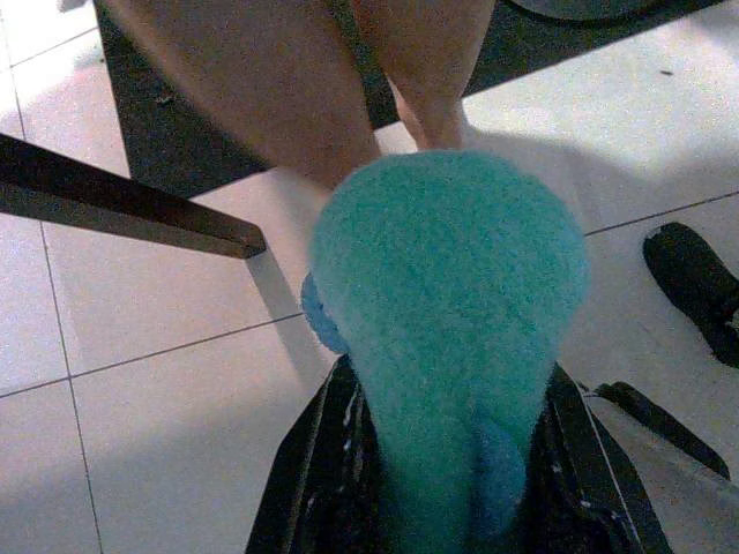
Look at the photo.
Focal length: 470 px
1. what is distance of the teal plush at column 446, row 266 to the camera
[A] 9 centimetres [B] 7 centimetres [C] 5 centimetres
B
2. What is the distance between the camera and the dark table leg at column 127, row 214?
[A] 43 centimetres [B] 26 centimetres
A
3. I need to know: is pixel column 454, row 448 nearer the camera than pixel column 187, row 396 is?
[A] Yes [B] No
A
